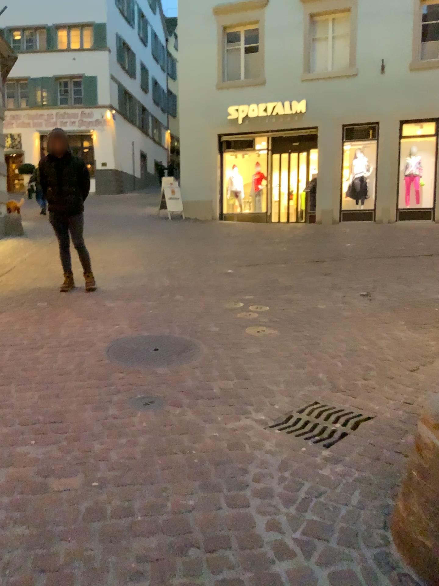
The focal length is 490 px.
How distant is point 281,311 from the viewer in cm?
455

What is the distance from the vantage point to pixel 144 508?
5.83 ft

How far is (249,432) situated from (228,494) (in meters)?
0.55

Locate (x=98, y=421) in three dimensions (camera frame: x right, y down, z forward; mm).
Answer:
(-612, 684, 2475)

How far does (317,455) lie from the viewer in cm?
217

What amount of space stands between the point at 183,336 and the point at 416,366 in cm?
171

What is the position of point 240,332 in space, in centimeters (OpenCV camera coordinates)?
(17, 37, 396)

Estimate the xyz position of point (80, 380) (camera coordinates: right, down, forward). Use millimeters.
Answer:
(-850, 572, 2984)

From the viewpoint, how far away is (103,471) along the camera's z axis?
6.60 feet

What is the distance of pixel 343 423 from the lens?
250 cm

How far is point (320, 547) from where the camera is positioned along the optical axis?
161 centimetres

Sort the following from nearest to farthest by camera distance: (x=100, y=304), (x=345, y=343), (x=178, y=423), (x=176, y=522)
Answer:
(x=176, y=522) < (x=178, y=423) < (x=345, y=343) < (x=100, y=304)

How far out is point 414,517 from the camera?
58.9 inches

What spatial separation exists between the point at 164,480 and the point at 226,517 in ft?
1.09

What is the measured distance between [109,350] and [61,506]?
5.84 ft

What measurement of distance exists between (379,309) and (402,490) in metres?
3.30

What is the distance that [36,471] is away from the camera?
201 cm

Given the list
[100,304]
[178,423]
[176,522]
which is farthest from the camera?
[100,304]

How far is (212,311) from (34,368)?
1.83 metres

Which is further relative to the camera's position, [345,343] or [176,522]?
[345,343]

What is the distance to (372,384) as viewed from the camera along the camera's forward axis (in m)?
2.97

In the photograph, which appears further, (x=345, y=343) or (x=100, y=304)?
(x=100, y=304)
